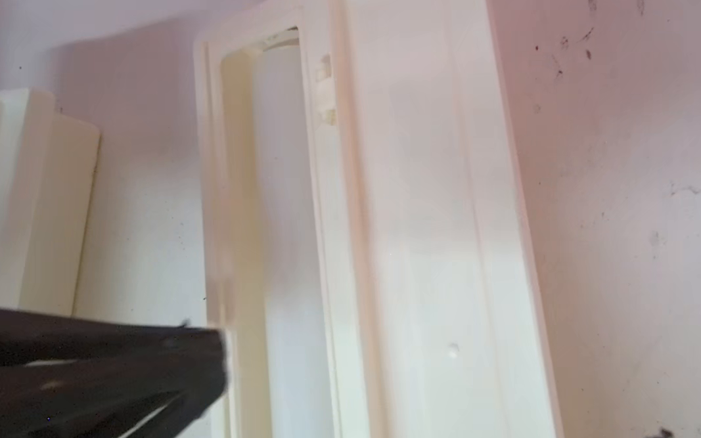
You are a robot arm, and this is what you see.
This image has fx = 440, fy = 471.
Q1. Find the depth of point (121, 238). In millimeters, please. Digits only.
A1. 411

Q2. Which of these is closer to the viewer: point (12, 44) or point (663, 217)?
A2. point (663, 217)

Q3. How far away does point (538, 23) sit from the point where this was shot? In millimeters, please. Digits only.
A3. 242

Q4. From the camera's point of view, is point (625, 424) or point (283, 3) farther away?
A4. point (283, 3)

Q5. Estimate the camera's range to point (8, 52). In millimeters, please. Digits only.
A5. 553

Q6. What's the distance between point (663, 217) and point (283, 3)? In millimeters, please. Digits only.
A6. 238

